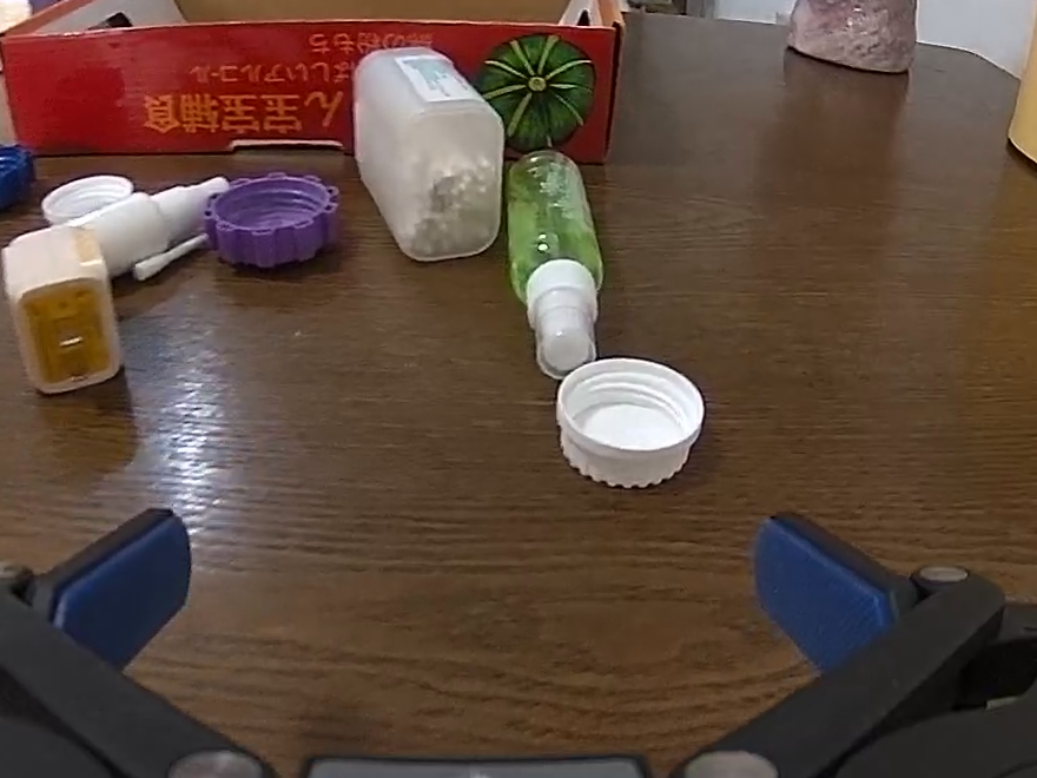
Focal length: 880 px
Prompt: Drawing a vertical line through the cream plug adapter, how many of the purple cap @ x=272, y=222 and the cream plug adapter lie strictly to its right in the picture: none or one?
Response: One.

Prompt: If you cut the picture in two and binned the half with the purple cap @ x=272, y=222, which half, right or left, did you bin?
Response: Left.

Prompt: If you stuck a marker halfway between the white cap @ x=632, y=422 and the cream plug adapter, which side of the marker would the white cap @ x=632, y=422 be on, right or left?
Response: Right.

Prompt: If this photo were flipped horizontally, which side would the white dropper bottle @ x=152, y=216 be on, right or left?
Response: Right.

